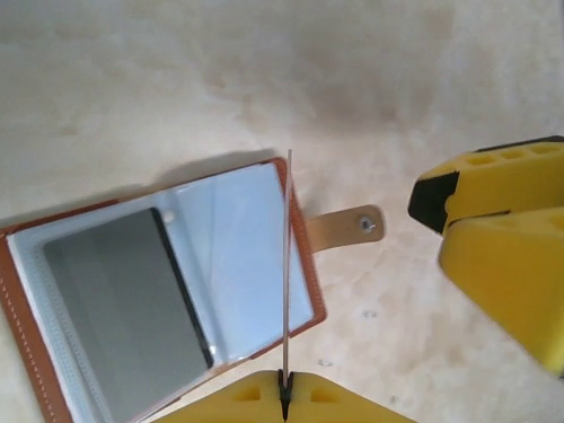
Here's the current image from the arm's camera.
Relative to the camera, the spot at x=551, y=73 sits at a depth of 54.4 centimeters.
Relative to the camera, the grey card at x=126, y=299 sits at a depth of 19.8 centimeters.
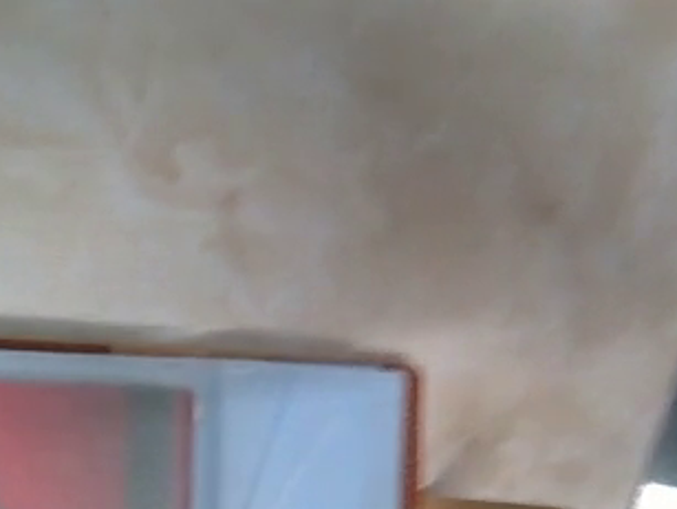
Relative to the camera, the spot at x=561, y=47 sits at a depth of 32.8 centimeters.
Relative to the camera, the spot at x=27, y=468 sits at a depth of 18.2 centimeters.
